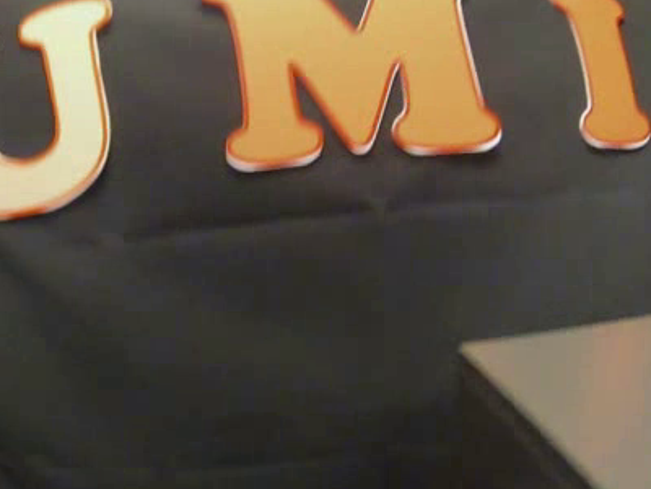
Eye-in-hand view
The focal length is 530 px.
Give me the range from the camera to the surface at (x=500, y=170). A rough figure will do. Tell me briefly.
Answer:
Roughly 0.70 m.
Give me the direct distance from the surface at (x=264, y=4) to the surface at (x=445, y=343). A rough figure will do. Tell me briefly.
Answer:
Approximately 0.57 m.
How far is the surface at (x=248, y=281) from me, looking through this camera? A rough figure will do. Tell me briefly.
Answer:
Looks like 0.67 m.
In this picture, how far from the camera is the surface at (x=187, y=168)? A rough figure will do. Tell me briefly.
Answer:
I'd say 0.64 m.
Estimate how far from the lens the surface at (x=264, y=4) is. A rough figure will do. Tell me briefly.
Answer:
Estimated at 0.64 m.
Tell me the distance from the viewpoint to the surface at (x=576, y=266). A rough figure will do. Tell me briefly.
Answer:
The camera is 0.73 m from the surface at (x=576, y=266).
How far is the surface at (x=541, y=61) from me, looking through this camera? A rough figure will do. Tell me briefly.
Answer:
That's 0.70 m.
